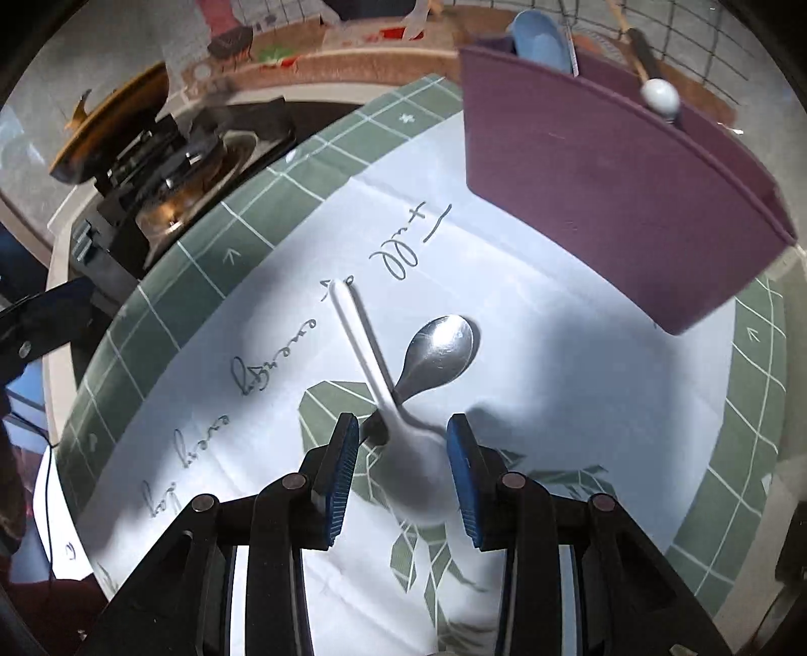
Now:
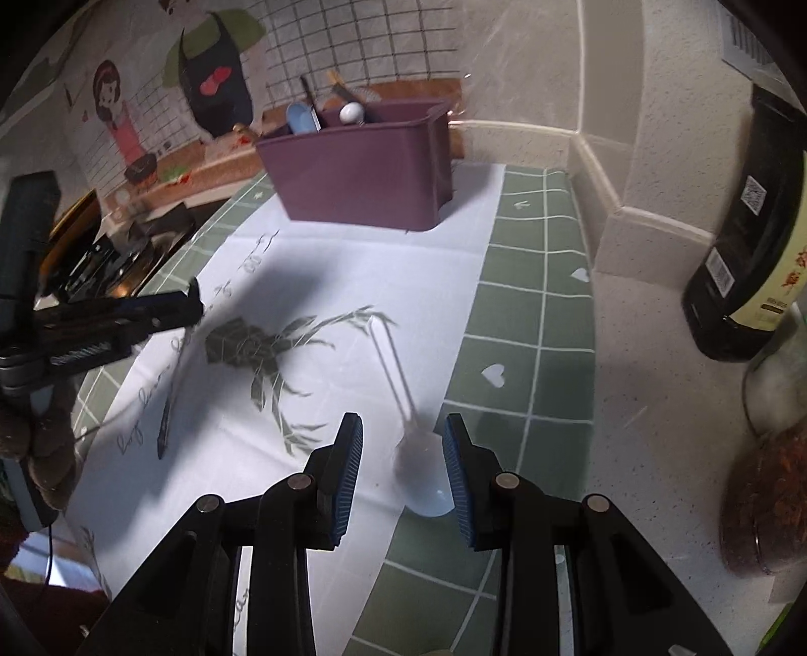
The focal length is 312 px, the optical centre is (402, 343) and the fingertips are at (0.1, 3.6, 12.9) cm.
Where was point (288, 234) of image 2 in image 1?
[469, 224]
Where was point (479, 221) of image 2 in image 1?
[720, 340]
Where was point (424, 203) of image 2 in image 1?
[698, 300]
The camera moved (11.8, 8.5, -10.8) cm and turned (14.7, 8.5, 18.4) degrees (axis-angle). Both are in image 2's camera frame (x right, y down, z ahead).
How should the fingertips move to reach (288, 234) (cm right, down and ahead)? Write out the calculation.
Same point in image 1: (469, 224)
Lens distortion: too large to triangulate
Estimated depth ≈ 30.4 cm
Right of the camera ≈ -12.2 cm
Down from the camera ≈ -11.6 cm
From the fingertips = (right, down, depth) - fingertips = (-12.2, -11.6, 30.4) - (0.1, 3.6, 12.9) = (-12.3, -15.2, 17.5) cm
Would closing now pinch that exact spot? no
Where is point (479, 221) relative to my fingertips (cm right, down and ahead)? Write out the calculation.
Same point in image 1: (720, 340)
Lens distortion: too large to triangulate
Estimated depth ≈ 26.6 cm
Right of the camera ≈ 7.2 cm
Down from the camera ≈ -11.2 cm
From the fingertips = (right, down, depth) - fingertips = (7.2, -11.2, 26.6) - (0.1, 3.6, 12.9) = (7.1, -14.8, 13.7) cm
Would closing now pinch that exact spot? no
